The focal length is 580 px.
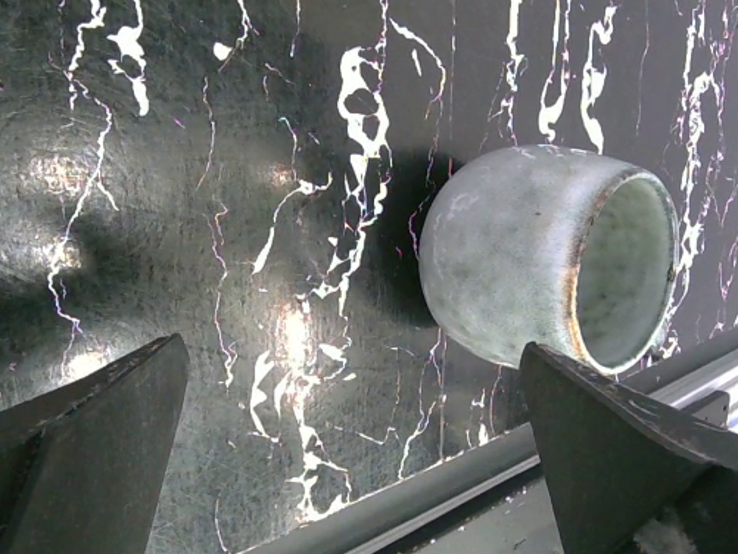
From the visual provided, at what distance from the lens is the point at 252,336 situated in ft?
0.727

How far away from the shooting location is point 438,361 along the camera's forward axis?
0.949 feet

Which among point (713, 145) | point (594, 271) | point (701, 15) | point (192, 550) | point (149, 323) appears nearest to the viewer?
point (149, 323)

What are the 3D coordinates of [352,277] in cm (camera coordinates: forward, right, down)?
(24.7, -0.7, 0.0)

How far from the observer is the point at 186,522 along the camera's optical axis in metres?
0.216

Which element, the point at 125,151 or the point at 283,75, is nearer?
the point at 125,151

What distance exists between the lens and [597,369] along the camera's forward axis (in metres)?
0.216

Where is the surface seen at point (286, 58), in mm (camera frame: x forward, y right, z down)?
(212, -31, -81)

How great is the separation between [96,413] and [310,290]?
0.141 metres

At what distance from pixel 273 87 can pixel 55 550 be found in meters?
0.168

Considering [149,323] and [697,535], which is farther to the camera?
[149,323]

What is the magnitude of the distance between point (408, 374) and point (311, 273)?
0.078 metres

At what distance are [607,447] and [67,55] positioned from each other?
0.176m

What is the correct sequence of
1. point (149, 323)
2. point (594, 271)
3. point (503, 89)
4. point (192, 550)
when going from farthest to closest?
1. point (503, 89)
2. point (594, 271)
3. point (192, 550)
4. point (149, 323)

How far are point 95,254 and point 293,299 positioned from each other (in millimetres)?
77

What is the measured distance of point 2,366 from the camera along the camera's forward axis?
6.70 inches

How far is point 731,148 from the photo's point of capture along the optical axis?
18.25 inches

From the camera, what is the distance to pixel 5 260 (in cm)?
16.6

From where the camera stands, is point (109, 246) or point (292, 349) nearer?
point (109, 246)

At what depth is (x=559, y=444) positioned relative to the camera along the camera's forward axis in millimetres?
124

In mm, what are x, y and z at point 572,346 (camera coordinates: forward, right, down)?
(205, 73, 25)

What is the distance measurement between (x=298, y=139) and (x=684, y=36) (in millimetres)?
315

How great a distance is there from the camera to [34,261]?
17.1cm
